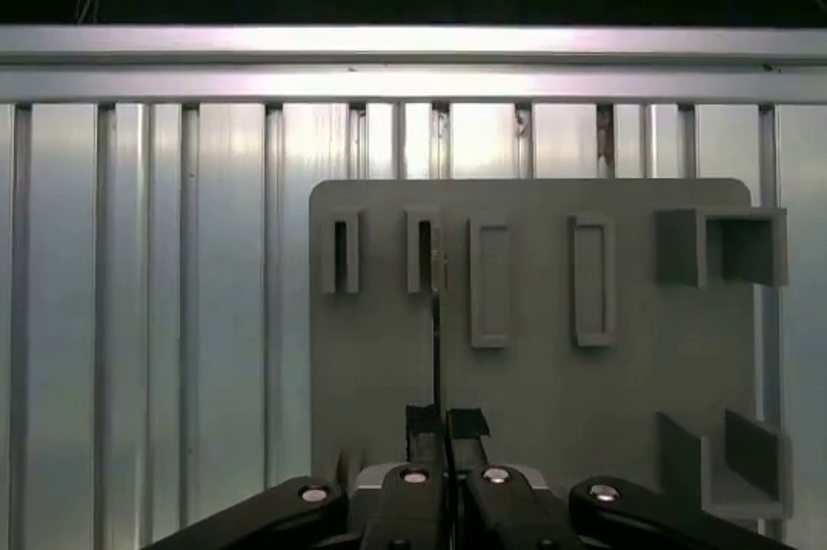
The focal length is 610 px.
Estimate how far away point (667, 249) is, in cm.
27.2
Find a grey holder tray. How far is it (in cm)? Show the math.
Location: (598, 298)
Edge pixels: (311, 349), (752, 349)
Span in the image = 752 - 311 = 441 px
True span ~ 20.6 cm
Distance = focal length * true span / span in the image = 610 * 20.6 / 441 = 28.5 cm
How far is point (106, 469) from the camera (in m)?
0.284
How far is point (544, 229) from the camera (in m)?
0.282
